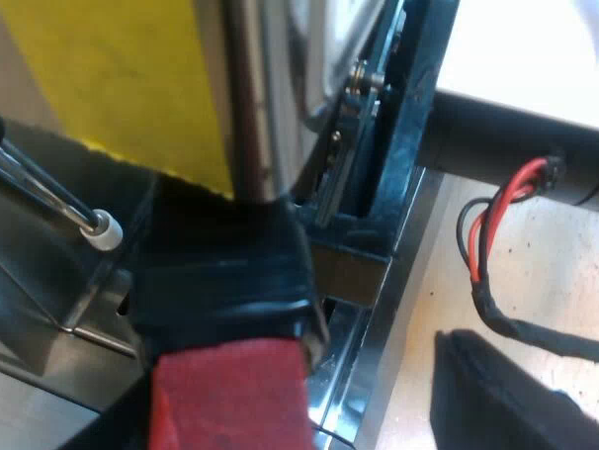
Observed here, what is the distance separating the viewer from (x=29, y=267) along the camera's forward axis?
22.2 centimetres

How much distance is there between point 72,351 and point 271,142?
0.661ft

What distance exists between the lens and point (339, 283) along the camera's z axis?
134mm

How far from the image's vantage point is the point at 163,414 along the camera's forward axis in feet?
0.242

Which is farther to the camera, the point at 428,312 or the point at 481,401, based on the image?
the point at 428,312

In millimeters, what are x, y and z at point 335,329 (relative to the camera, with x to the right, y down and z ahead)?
(15, 43, 245)

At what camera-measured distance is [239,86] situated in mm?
65

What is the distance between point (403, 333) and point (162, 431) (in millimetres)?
210

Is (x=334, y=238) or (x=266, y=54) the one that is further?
(x=334, y=238)

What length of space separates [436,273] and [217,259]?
0.256 m

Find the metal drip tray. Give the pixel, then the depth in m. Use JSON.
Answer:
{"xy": [39, 387], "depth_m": 0.239}

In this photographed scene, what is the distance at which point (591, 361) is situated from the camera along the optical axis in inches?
11.67

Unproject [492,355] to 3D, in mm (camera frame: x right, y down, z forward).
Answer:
(33, 22, 101)

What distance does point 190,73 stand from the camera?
0.214 feet

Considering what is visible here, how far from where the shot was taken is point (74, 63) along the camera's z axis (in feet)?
0.234

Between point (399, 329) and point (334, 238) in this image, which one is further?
point (399, 329)

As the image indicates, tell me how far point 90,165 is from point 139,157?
0.530 feet

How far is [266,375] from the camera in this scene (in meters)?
0.076
